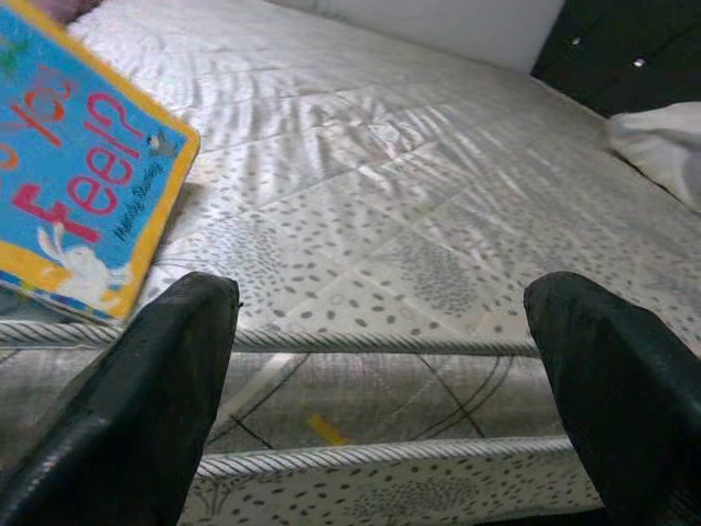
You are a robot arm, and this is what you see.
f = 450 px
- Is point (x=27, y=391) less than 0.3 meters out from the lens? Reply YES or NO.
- YES
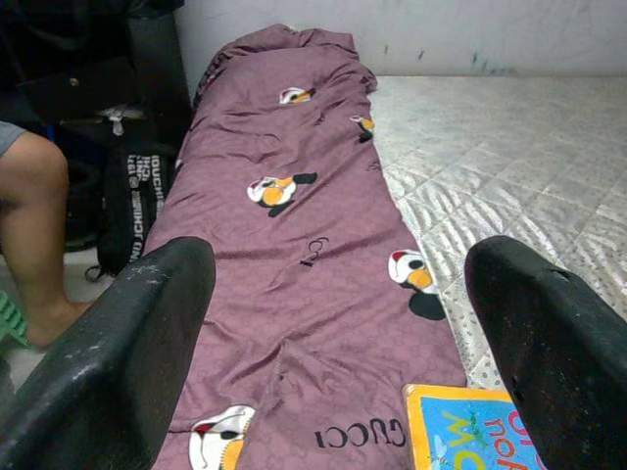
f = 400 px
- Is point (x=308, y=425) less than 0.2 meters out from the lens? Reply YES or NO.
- NO
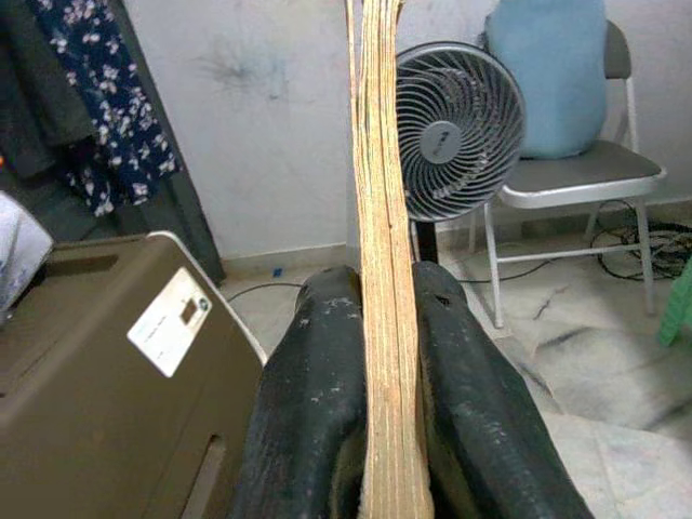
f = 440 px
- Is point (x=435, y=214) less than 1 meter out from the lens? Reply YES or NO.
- YES
